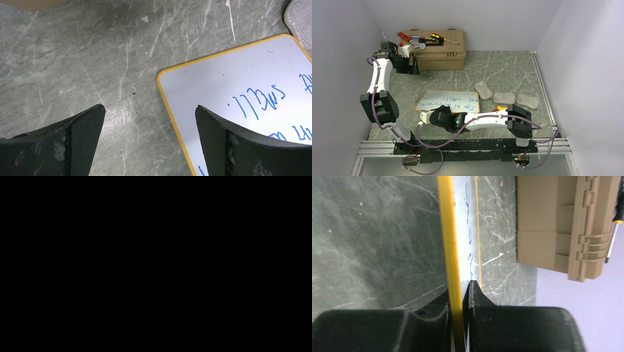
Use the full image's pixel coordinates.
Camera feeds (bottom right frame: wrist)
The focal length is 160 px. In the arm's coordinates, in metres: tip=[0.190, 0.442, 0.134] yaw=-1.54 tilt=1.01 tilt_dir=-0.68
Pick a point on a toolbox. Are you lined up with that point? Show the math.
Toolbox: at (566, 223)
Spot straight below the gripper: (406, 265)
Gap right in the picture ~ 0.332 m
Gap up in the picture ~ 0.072 m
Picture right, in the arm's axes = (cos(yaw), sin(yaw)) = (cos(-1.54), sin(-1.54)) = (0.031, -1.000)
Picture up, in the arm's axes = (-sin(yaw), cos(yaw)) = (1.000, 0.031)
Move = gap right * picture right + gap up * picture up = 0.332 * (0.031, -1.000) + 0.072 * (1.000, 0.031) = (0.082, -0.330) m
New position = tip + move = (0.190, 0.442) + (0.082, -0.330) = (0.272, 0.112) m
Length of the move = sqrt(0.082**2 + (-0.330)**2) = 0.340 m
Lined up (within 0.02 m)? 0.340 >= 0.02, so no
